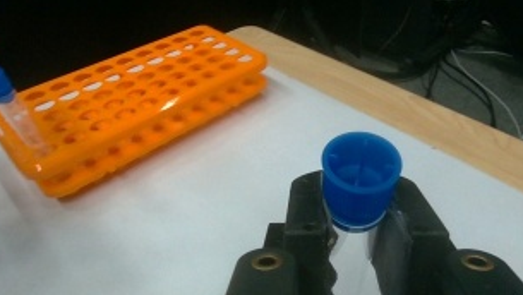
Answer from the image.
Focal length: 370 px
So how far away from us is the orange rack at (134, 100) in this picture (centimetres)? 33.8 centimetres.
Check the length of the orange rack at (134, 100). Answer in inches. 9.3 inches.
